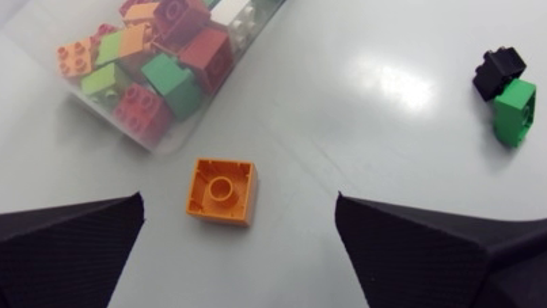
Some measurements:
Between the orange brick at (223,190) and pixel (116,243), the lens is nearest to pixel (116,243).
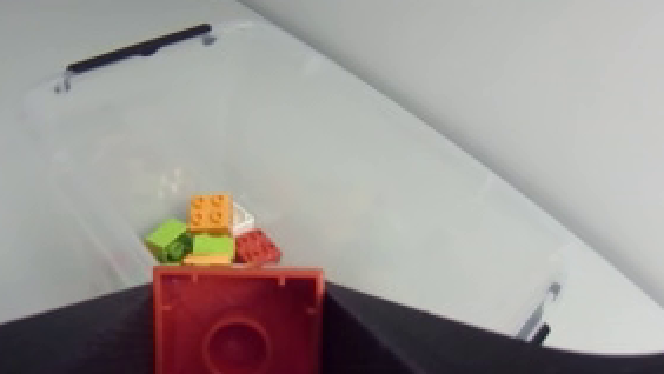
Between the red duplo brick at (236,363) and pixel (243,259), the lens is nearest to the red duplo brick at (236,363).
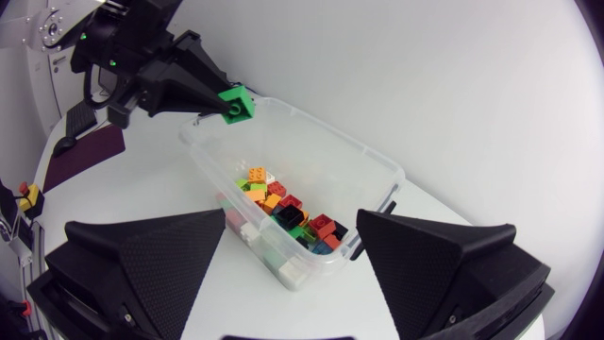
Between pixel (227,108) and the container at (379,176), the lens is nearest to pixel (227,108).
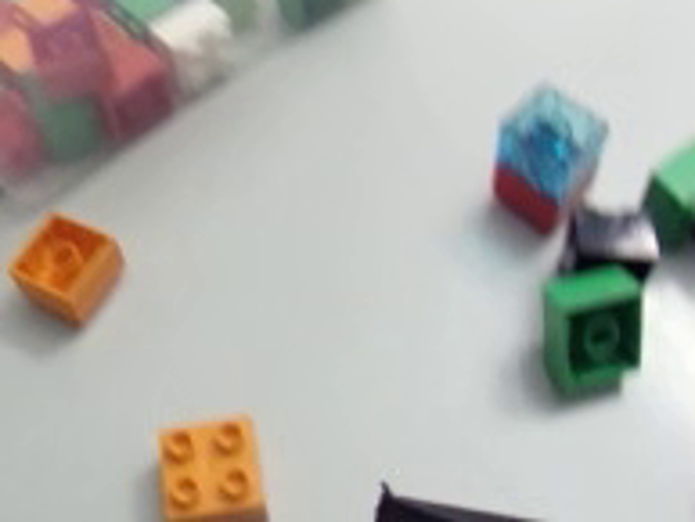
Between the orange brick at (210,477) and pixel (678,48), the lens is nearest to the orange brick at (210,477).
